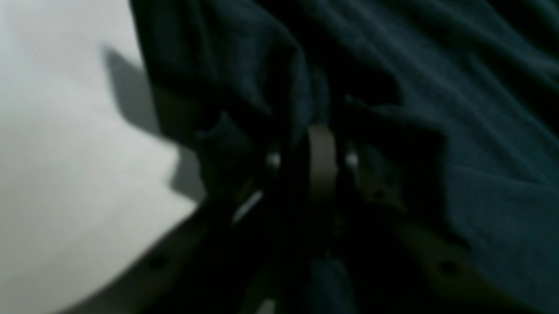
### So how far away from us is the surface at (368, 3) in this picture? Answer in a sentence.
The depth of the surface at (368, 3) is 15.6 centimetres.

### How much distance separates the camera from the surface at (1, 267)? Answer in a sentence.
From the lens, the surface at (1, 267) is about 9.0 centimetres away.

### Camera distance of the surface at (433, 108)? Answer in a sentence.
Along the camera's viewing axis, the surface at (433, 108) is 15.2 centimetres out.

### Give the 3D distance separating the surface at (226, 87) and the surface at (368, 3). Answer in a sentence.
Measured point to point, the surface at (226, 87) and the surface at (368, 3) are 9.5 centimetres apart.

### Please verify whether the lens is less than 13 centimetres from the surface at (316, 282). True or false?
True

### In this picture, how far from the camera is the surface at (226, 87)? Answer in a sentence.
From the viewpoint of this photo, the surface at (226, 87) is 10.9 centimetres away.

